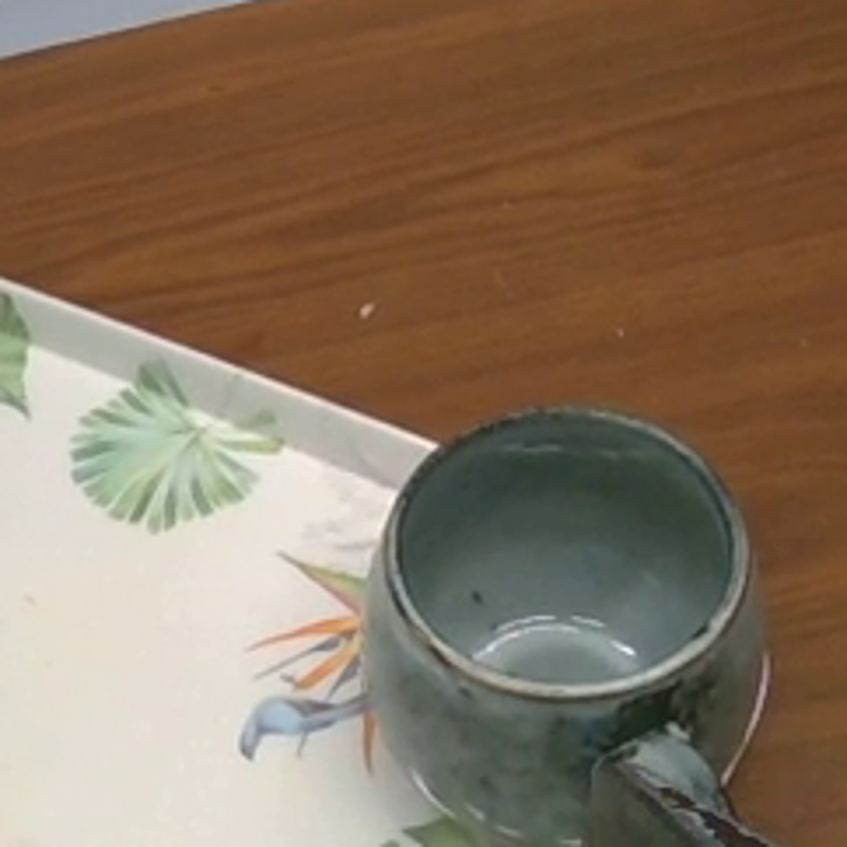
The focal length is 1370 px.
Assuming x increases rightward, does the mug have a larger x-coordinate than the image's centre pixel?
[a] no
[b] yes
[b] yes
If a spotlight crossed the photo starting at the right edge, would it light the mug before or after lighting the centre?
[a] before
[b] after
[a] before
